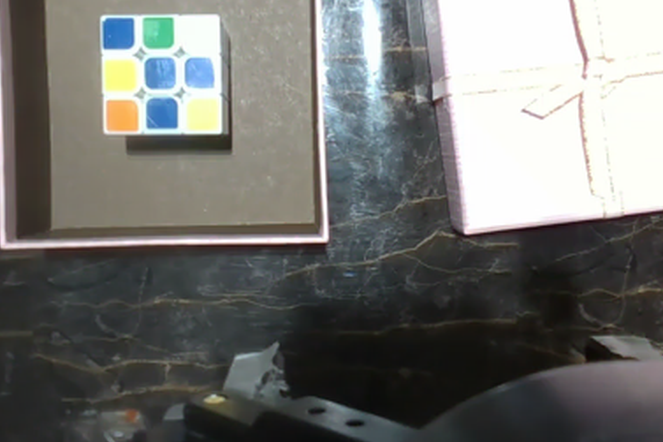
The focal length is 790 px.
**Smaller in real life: the cube at 164,51 or the box at 593,64?**
cube

**The box at 593,64: which way does the cube at 164,51 have to move to get there, right or left?**
right

